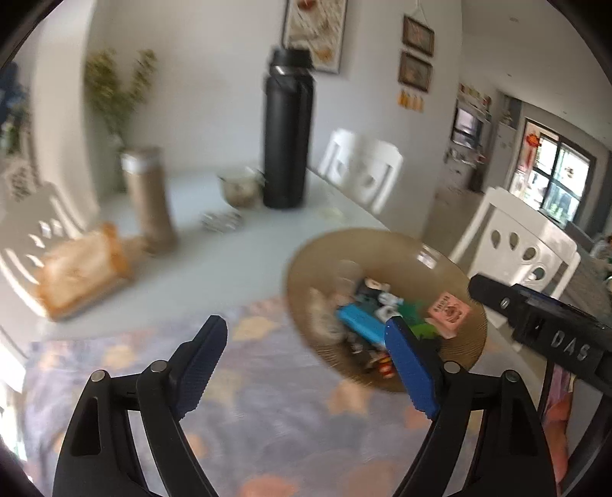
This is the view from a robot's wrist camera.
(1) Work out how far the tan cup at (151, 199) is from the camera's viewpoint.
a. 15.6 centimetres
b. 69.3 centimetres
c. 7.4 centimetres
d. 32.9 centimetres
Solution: d
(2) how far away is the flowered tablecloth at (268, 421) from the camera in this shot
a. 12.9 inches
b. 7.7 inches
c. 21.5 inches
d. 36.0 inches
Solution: b
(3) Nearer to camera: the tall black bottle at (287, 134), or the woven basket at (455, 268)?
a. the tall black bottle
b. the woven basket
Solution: b
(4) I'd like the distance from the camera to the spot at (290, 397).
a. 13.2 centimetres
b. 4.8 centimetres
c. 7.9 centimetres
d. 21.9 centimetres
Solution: d
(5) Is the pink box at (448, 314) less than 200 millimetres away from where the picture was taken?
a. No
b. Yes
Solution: a
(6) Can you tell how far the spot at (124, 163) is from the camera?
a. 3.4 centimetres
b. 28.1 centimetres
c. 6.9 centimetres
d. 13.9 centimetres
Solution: b
